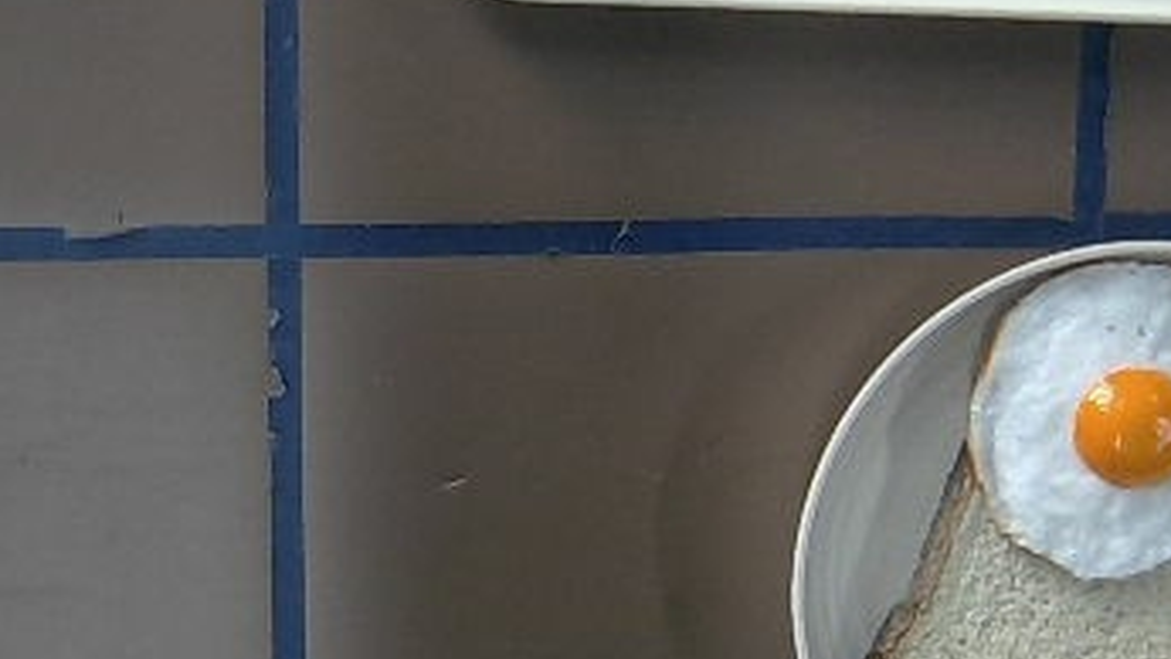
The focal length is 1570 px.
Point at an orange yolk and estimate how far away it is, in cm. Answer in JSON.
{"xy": [1131, 419], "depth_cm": 44.1}
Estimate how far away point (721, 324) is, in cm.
47.1
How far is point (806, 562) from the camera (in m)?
0.453
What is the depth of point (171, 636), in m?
0.480
